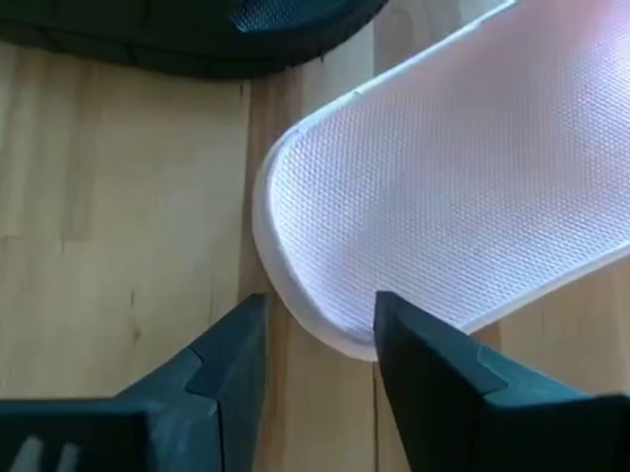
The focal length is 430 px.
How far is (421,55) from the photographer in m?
0.148

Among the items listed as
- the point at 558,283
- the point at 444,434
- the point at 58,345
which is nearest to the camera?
the point at 444,434

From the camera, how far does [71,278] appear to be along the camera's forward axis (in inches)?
4.84

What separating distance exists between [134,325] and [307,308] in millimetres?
52

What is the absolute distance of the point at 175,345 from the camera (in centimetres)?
12.5

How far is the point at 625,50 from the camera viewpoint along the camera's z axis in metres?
0.152

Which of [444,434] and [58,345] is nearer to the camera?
[444,434]

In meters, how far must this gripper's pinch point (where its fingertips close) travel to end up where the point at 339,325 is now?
0.018

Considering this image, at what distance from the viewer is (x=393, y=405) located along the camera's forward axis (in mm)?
94

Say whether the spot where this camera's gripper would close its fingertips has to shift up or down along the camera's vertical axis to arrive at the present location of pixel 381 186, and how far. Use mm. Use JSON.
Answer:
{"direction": "up", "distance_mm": 35}

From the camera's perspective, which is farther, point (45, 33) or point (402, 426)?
point (45, 33)

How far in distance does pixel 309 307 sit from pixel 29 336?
0.271 feet

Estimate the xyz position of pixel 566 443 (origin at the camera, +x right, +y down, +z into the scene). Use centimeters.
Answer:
(2.6, 2.1, 4.5)

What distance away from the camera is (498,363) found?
70 mm

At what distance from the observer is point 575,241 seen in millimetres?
142

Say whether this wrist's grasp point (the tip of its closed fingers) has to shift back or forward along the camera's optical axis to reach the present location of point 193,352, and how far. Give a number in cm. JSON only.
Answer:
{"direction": "back", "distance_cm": 3.9}

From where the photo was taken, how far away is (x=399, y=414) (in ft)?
0.294

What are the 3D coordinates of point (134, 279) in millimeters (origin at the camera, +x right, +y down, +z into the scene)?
(-55, 13, 126)

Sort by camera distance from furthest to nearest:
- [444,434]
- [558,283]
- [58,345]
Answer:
[558,283] → [58,345] → [444,434]

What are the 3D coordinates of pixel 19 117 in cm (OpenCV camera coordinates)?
(-9.5, -3.8, 12.9)

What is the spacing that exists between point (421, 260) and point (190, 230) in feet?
0.238

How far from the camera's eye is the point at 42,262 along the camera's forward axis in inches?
4.81

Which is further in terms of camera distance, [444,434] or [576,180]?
[576,180]

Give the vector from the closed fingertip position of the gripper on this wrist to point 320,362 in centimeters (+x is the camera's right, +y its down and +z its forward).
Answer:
(-0.1, 2.0, 2.2)

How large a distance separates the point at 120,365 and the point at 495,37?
16.1cm

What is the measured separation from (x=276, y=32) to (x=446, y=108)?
0.061 m
